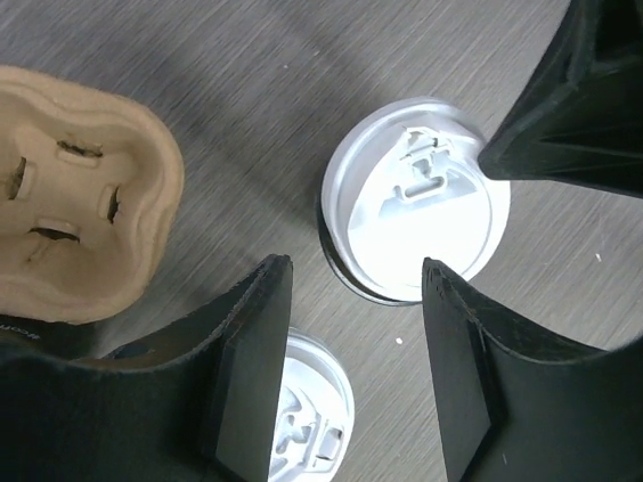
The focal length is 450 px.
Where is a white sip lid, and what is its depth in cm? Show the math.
Pixel: (408, 197)
Edges: (334, 244), (476, 165)
Size in the image = sqrt((476 - 334)^2 + (244 - 165)^2) = 162 px
Real size: about 7.0 cm
Distance = focal length * real size / size in the image = 450 * 7.0 / 162 = 19.4 cm
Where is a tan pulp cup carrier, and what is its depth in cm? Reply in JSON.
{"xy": [92, 171], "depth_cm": 23.3}
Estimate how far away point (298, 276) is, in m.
0.29
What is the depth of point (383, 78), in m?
0.30
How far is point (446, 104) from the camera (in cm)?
18.6
